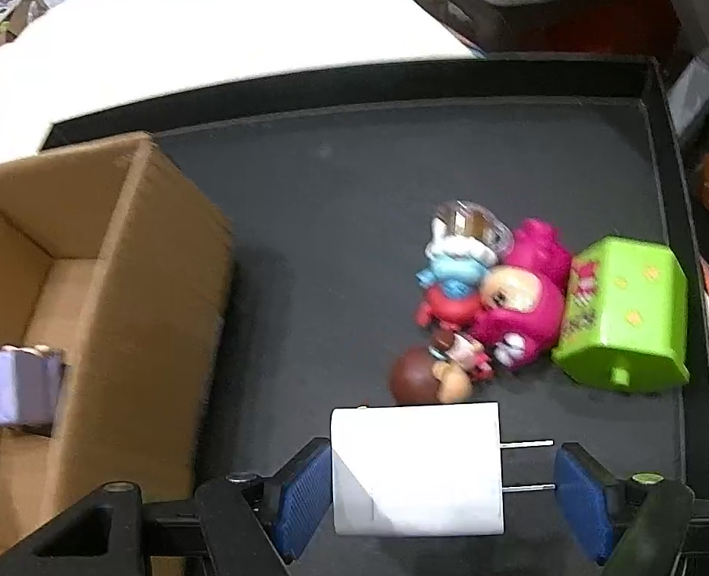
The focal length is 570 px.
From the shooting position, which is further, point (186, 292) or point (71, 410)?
point (186, 292)

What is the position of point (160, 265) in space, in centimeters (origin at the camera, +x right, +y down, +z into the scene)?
(-7.8, -0.9, 21.7)

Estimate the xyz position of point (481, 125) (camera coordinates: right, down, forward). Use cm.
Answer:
(6.7, -8.9, 29.4)

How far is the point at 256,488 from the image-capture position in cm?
9.9

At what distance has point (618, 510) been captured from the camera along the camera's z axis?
84 millimetres

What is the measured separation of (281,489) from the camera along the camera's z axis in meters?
0.101

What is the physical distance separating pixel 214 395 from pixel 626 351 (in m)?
0.189

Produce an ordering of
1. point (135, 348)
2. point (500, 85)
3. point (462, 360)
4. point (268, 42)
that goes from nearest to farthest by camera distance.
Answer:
point (135, 348)
point (462, 360)
point (500, 85)
point (268, 42)

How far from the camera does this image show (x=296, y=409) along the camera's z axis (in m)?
0.256

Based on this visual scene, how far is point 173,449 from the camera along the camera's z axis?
0.212m

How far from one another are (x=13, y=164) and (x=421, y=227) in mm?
212

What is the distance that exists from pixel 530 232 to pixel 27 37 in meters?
0.615

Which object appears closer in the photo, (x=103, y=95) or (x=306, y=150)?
(x=306, y=150)

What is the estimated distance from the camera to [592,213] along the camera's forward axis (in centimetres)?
25.8

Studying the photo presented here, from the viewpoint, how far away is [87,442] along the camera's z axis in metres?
0.173

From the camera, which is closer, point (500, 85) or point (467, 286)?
point (467, 286)

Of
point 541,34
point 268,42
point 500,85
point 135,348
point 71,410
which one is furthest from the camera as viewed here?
point 541,34

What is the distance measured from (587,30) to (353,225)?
384 mm

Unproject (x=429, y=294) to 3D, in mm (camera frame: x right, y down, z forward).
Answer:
(33, 3, 252)

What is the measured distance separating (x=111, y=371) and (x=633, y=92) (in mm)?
287

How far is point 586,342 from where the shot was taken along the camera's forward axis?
0.196m

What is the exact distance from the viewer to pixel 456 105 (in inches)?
11.95

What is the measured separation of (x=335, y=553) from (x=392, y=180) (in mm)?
185
